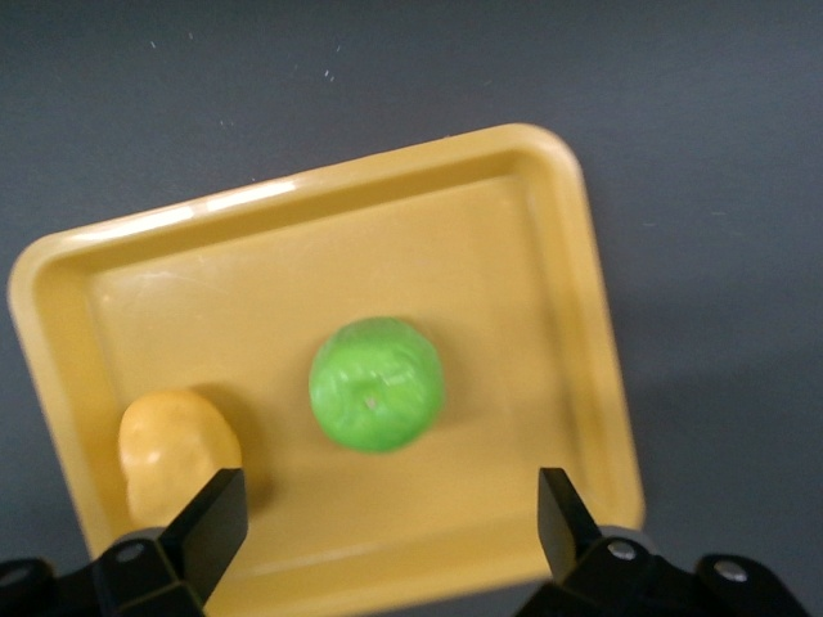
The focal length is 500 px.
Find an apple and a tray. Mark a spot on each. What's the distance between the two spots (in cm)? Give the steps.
Apple: at (376, 384), depth ≈ 23.1 cm
Tray: at (542, 232), depth ≈ 30.1 cm
Offset across the image ≈ 12.5 cm
Depth offset = 30.1 - 23.1 = 7.0 cm
Straight-line distance = sqrt(offset across the image^2 + depth offset^2) = sqrt(12.5^2 + 7.0^2) = 14.3 cm
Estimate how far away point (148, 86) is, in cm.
29.3
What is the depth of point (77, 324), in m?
0.298
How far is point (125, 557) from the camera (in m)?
0.104
